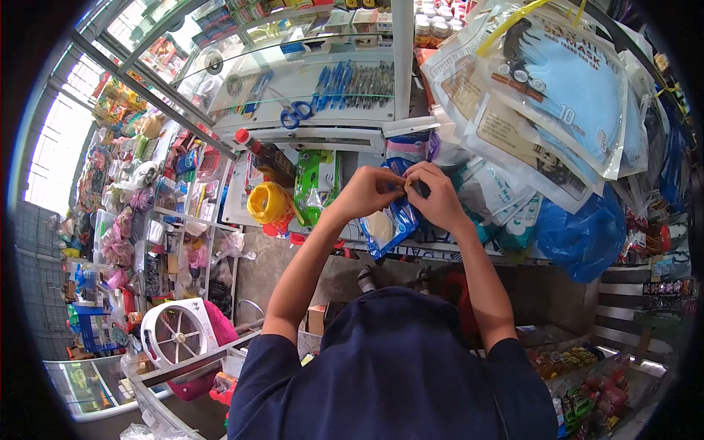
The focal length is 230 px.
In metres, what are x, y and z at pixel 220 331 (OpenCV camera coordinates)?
(-0.666, 0.501, 0.823)

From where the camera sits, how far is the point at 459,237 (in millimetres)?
392

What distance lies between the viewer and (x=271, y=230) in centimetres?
63.7

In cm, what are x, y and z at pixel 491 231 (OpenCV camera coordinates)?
(34.6, 1.8, 53.1)

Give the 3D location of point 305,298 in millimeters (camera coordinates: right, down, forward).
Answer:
(-107, 139, 403)

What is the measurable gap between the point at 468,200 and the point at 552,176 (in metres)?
0.305

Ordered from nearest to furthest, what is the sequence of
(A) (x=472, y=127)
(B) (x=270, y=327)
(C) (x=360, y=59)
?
(A) (x=472, y=127)
(B) (x=270, y=327)
(C) (x=360, y=59)

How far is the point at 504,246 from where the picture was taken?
51.8 cm

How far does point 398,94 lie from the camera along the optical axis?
0.356 metres

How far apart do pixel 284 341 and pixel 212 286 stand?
152.1cm

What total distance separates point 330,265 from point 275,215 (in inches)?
42.22

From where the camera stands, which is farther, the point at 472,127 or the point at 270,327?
the point at 270,327

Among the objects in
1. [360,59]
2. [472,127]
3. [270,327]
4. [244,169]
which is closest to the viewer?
[472,127]

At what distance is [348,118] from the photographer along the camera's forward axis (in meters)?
0.463

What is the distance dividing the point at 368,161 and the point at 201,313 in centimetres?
98.1

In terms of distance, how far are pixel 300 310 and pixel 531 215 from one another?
1.781 ft

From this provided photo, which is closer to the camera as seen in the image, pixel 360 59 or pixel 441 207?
pixel 441 207

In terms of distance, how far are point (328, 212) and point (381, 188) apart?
0.118 m

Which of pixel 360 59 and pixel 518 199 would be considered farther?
pixel 360 59

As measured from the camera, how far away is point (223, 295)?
1.478m

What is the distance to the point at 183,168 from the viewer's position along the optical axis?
108.7 cm

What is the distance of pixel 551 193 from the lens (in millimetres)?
174

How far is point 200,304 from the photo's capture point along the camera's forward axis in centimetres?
81.6
